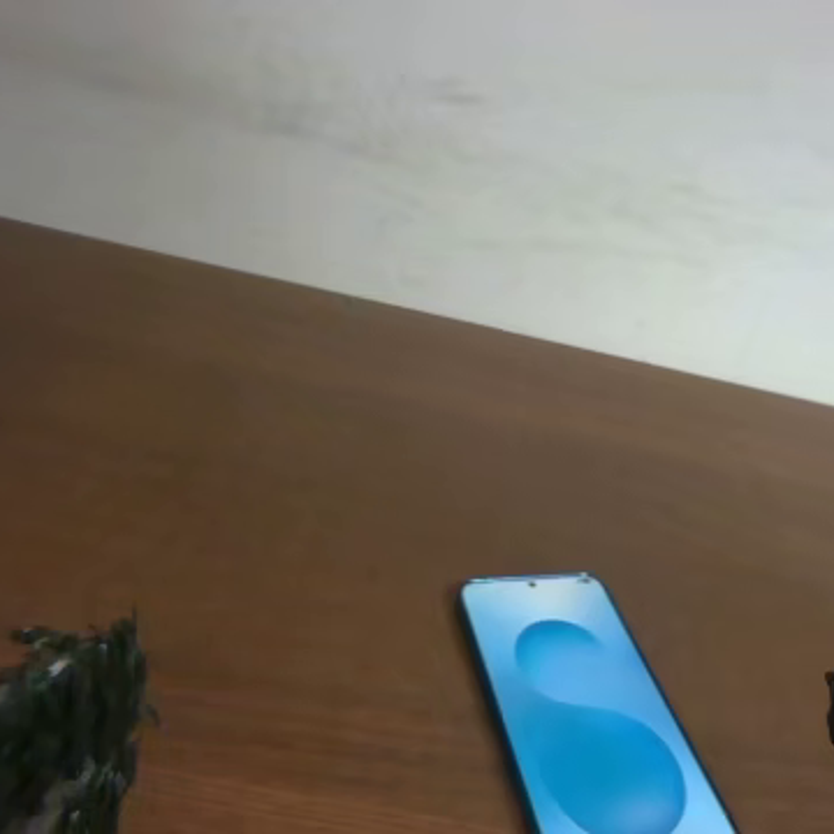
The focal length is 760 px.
wrist-cam gripper alignment to the phone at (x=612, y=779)	0.041 m right, 0.172 m down
TCP approach offset of the phone	0.122 m
